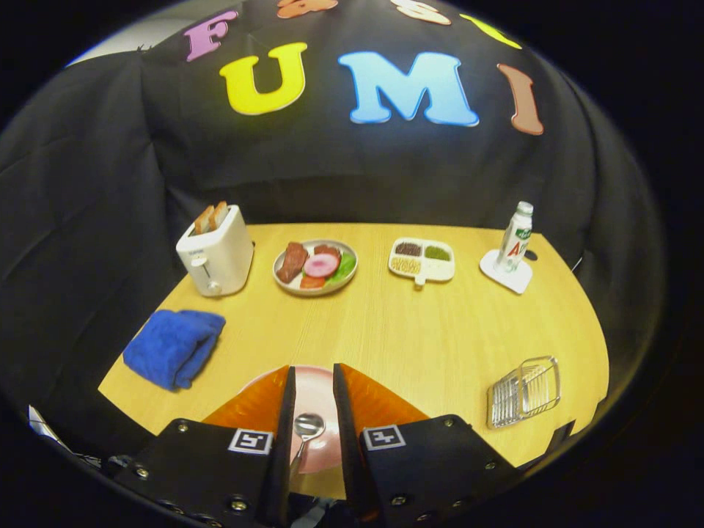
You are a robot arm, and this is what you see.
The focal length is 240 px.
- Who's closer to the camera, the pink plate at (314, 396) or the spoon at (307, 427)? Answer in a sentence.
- That would be the spoon.
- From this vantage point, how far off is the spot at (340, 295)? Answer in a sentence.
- It's 19.8 inches away.
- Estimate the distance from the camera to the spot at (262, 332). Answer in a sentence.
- The spot at (262, 332) sits about 16.3 inches away.
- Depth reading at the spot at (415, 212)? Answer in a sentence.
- I'd estimate 30.5 inches.
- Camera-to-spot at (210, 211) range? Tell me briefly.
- Depth: 20.3 inches.
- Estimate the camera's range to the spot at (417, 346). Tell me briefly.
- Roughly 15.1 inches.
